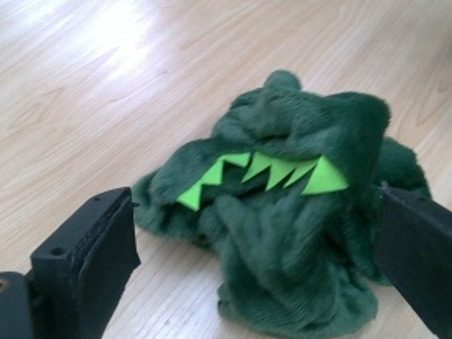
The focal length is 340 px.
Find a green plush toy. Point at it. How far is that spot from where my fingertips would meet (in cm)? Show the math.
Where the fingertips would meet: pixel (248, 211), depth ~ 11.4 cm
Green plush toy: pixel (262, 192), depth ~ 16.6 cm
Forward = object depth - fingertip depth = 16.6 - 11.4 = 5.2 cm
Right of the fingertips ~ 1.1 cm
Down from the fingertips ~ -0.6 cm
Distance = sqrt(forward**2 + right**2 + down**2) = sqrt(5.2**2 + 1.1**2 + (-0.6)**2) = 5.3 cm
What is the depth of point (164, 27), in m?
0.352
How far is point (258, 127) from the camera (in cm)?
16.7
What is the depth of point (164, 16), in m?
0.361
